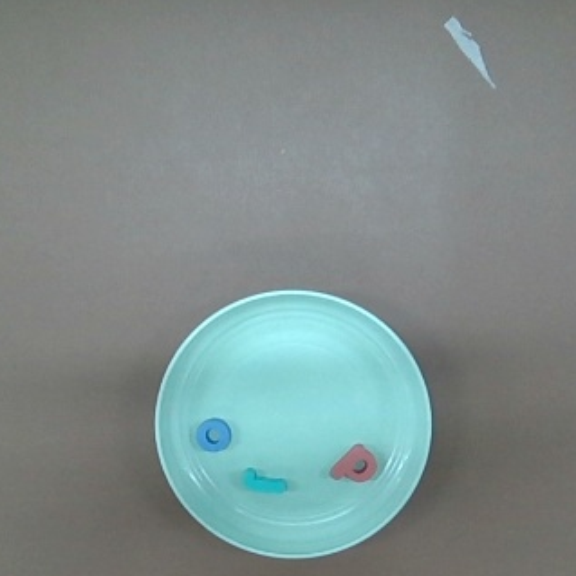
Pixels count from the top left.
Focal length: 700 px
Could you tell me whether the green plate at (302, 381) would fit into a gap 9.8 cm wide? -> No
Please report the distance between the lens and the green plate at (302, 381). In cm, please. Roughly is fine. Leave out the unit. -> 52
